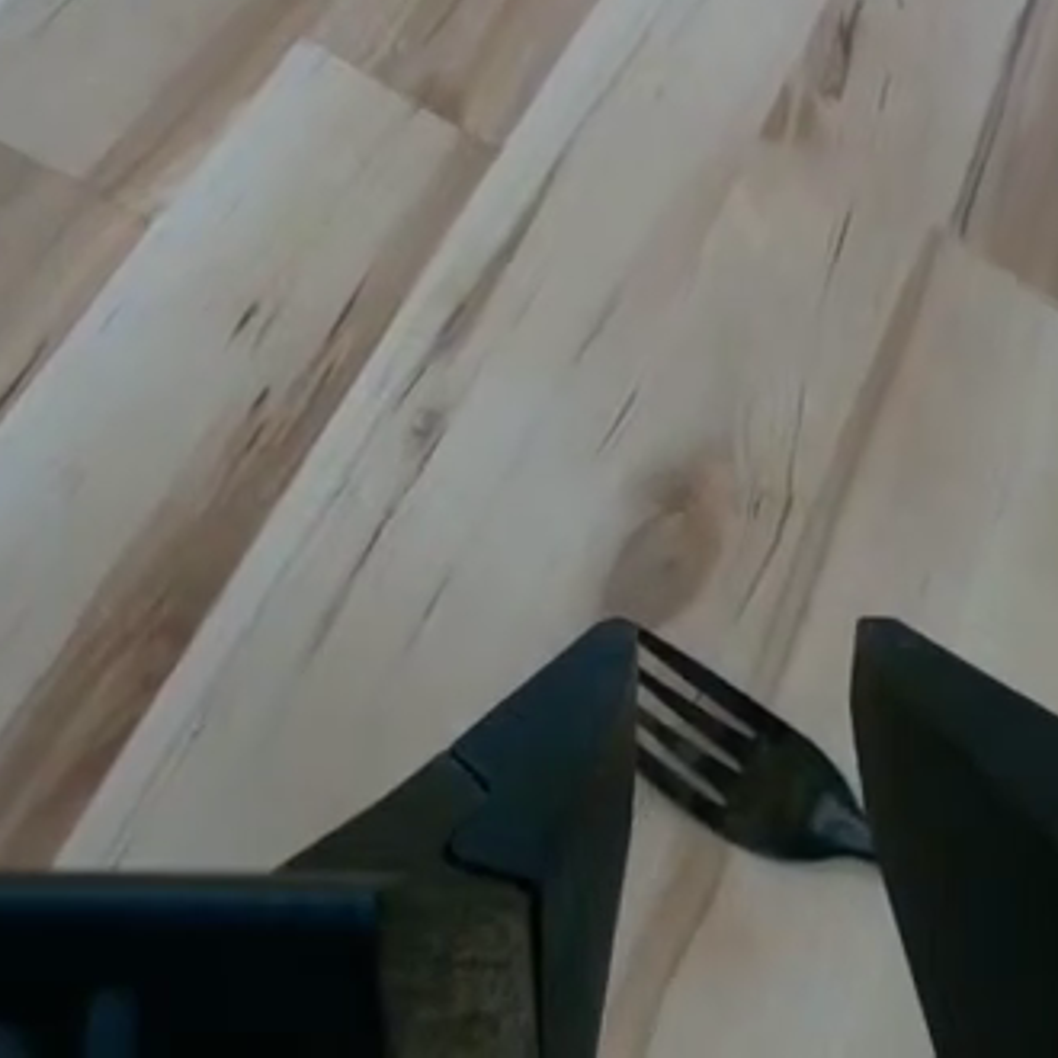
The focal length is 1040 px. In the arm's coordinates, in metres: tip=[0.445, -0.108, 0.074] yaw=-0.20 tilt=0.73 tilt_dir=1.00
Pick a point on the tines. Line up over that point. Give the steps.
Tines: at (700, 729)
Where the gripper would land: (584, 739)
Gap right in the picture ≈ 0.021 m
Gap up in the picture ≈ 0.002 m
Picture right, in the arm's axes = (cos(yaw), sin(yaw)) = (cos(-0.20), sin(-0.20)) = (0.980, -0.199)
Picture up, in the arm's axes = (-sin(yaw), cos(yaw)) = (0.199, 0.980)
Move = gap right · picture right + gap up · picture up = 0.021 · (0.980, -0.199) + 0.002 · (0.199, 0.980) = (0.021, -0.002) m
Goal = tip + move = (0.445, -0.108) + (0.021, -0.002) = (0.466, -0.110) m
Distance to move = √(0.021² + (-0.002)²) = 0.021 m
Lined up before moving (within 0.02 m)? 0.021 ≥ 0.02, so no
